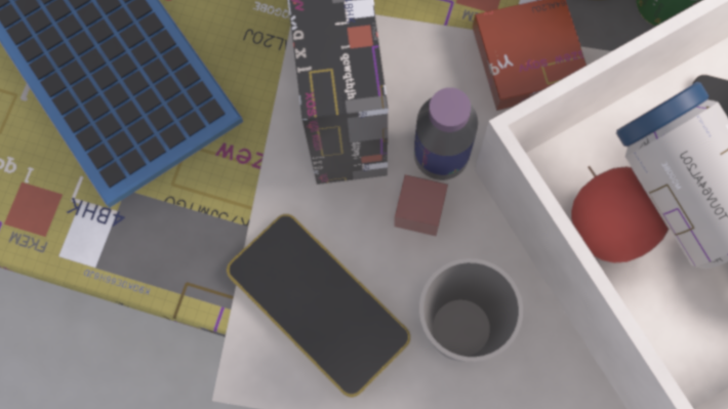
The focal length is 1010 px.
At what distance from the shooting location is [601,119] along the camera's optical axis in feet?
2.746

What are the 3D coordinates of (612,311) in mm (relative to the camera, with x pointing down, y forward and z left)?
(72, 678, -168)

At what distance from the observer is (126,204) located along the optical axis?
2.719 feet

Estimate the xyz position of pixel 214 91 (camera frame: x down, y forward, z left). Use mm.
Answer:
(-94, 838, 124)

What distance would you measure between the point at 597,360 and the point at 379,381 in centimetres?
17.1

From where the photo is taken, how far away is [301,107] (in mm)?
678

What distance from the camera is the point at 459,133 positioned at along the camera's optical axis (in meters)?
0.744

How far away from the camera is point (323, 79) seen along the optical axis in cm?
68.3

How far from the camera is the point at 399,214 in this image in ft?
2.576

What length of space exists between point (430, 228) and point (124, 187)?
0.249 metres

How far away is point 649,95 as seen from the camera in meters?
0.842

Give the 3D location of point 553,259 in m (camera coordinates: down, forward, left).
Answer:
(0.041, 0.750, -0.141)

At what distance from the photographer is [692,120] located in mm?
685

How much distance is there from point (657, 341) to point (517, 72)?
243mm

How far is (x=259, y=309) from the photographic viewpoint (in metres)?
0.797
